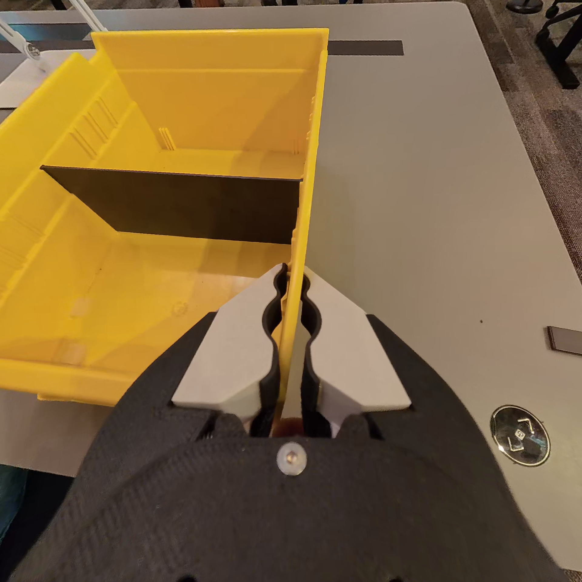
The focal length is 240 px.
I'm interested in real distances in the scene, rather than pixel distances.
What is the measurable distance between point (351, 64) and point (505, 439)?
49.0 centimetres

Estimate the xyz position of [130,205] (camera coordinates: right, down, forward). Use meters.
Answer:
(-0.136, -0.073, 0.206)

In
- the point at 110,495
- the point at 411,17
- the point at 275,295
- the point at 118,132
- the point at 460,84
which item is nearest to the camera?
the point at 110,495

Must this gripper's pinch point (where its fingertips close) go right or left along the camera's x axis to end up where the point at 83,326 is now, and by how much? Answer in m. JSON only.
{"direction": "left", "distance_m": 0.174}

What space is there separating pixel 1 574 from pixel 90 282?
0.313m

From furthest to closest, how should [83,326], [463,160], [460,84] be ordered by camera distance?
[460,84] > [463,160] > [83,326]

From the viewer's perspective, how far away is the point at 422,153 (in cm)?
28.0

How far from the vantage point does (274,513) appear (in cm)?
4.3

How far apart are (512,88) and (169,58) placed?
2154 millimetres

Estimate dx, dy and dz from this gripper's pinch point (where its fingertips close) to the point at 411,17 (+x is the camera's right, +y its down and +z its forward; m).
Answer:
(0.209, -0.462, 0.273)

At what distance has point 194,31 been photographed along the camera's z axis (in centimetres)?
20.9

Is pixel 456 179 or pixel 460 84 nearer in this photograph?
pixel 456 179

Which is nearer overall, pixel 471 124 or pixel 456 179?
pixel 456 179

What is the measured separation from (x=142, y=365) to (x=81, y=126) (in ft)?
0.683

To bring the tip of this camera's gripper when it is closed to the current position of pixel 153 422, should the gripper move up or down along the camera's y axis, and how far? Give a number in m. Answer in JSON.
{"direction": "down", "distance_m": 0.047}

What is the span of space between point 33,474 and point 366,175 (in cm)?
50.1

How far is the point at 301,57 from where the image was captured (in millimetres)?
212

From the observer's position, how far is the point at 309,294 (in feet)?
0.348

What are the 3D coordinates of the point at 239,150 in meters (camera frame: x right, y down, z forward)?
(-0.062, -0.167, 0.292)

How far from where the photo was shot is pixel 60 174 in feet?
0.603

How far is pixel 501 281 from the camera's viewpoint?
0.208 m

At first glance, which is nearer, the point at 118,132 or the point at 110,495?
the point at 110,495

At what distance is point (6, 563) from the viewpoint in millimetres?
248

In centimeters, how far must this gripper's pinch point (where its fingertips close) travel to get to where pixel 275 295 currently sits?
5.1

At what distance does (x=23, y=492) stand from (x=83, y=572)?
1.277ft

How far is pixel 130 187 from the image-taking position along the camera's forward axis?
188mm

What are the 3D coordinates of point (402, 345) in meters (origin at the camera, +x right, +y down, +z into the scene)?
(0.037, 0.018, 0.082)
